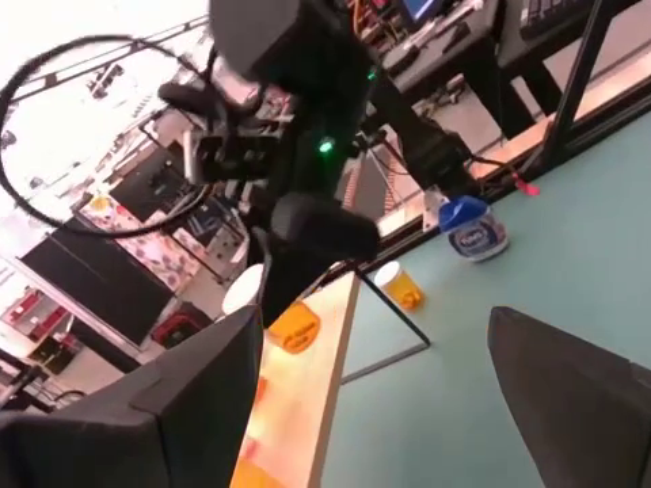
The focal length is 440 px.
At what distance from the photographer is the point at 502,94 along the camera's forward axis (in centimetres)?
98.8

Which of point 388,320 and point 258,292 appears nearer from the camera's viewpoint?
point 258,292

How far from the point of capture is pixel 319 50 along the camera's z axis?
25.8 centimetres

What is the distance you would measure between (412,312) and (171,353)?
578 millimetres

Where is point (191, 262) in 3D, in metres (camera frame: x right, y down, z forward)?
(-1.269, 0.175, 4.217)

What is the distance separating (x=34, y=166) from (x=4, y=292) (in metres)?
1.092

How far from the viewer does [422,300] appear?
0.632m

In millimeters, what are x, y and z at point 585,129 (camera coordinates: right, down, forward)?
(372, -164, 615)

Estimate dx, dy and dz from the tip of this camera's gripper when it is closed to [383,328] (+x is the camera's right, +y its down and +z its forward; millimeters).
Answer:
(73, 106, 541)

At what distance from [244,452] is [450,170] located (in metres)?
0.481

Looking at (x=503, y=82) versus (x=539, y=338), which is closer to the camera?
(x=539, y=338)

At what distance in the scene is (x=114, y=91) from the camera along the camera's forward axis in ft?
13.363

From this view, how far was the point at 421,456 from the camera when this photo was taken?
0.443 metres

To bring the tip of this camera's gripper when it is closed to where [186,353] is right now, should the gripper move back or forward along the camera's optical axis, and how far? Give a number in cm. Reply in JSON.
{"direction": "back", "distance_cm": 3.1}

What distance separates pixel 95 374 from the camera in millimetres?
3454

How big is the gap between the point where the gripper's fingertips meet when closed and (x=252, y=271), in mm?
236

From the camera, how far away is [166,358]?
75 millimetres

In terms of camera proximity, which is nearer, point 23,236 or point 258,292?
point 258,292

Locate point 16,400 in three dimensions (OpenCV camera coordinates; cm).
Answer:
(-186.1, 94.6, 266.6)

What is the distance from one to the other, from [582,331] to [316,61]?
352 millimetres

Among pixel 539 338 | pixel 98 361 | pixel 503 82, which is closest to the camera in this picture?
pixel 539 338

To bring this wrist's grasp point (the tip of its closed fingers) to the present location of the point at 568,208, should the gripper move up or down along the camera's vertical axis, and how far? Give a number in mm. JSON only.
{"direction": "up", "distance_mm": 66}

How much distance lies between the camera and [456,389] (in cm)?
47.2

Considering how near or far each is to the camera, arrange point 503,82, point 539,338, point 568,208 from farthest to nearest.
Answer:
1. point 503,82
2. point 568,208
3. point 539,338

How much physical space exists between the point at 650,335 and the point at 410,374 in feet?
0.856

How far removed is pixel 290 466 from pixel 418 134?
1.545ft

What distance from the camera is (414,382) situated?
526 mm
